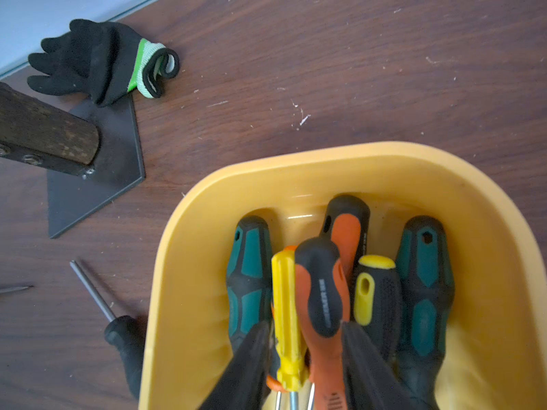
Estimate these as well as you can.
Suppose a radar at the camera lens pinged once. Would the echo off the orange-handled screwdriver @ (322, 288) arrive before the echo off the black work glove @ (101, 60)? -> Yes.
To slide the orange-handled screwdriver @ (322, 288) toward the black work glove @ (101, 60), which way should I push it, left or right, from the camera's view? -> Left.
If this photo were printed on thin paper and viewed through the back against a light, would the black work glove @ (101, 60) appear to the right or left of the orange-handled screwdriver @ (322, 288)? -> Right.
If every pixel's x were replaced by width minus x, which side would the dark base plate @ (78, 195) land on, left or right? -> Right.
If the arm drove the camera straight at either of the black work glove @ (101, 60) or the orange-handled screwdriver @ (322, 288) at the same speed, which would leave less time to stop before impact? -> The orange-handled screwdriver.
